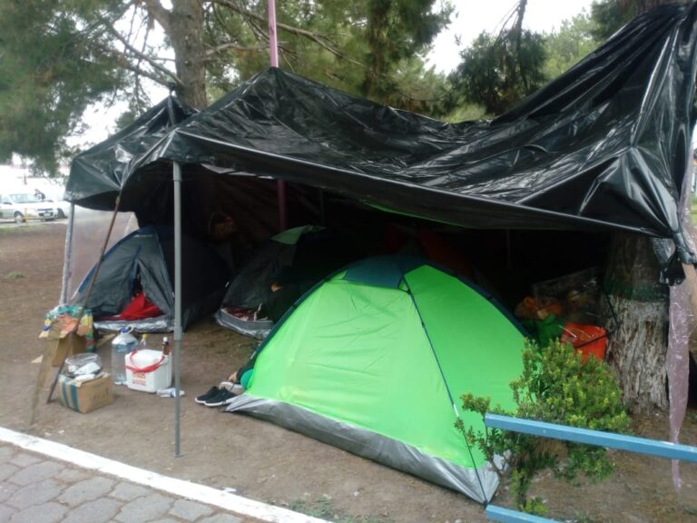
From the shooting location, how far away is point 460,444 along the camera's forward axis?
133 inches

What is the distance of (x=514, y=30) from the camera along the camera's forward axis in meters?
6.18

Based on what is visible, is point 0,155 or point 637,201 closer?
point 637,201

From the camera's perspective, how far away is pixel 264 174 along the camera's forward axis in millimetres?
3846

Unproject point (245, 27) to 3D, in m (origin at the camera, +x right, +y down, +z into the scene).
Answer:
(-1.91, -4.34, 10.61)

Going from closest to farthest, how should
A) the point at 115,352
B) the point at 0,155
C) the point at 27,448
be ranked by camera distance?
the point at 27,448, the point at 115,352, the point at 0,155

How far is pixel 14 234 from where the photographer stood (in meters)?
19.2

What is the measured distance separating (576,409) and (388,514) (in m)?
1.24

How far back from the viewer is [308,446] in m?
3.96

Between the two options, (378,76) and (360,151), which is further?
(378,76)

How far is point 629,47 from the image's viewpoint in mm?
4031

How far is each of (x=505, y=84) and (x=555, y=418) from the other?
16.0ft

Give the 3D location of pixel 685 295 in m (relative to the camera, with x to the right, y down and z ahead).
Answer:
(1.91, 0.19, 3.24)

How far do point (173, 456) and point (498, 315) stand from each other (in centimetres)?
244

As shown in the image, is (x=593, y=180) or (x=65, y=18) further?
(x=65, y=18)

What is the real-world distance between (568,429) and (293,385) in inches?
89.5

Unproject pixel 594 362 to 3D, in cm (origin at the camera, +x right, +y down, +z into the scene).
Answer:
(121, 50, 281)

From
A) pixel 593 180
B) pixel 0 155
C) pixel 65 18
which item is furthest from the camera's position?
pixel 0 155

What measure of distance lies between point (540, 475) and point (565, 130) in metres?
2.35

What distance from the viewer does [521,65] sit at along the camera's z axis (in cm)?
635

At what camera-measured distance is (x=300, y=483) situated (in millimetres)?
3479

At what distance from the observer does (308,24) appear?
9906 millimetres

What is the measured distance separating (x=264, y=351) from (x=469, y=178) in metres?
2.08
